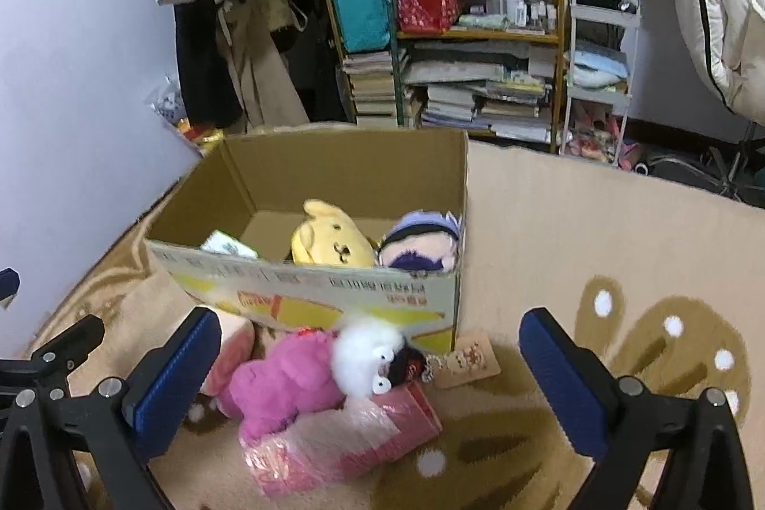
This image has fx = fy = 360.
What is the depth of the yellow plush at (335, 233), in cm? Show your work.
Actual size ≈ 5.9 cm
Endpoints: (292, 231), (363, 235)
Size in pixels = √((363 - 292)² + (235 - 231)²) = 71 px
Depth = focal length × actual size / size in pixels = 360 × 5.9 / 71 = 29.9 cm
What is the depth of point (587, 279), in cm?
27.8
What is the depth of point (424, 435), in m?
0.20
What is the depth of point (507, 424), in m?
0.20
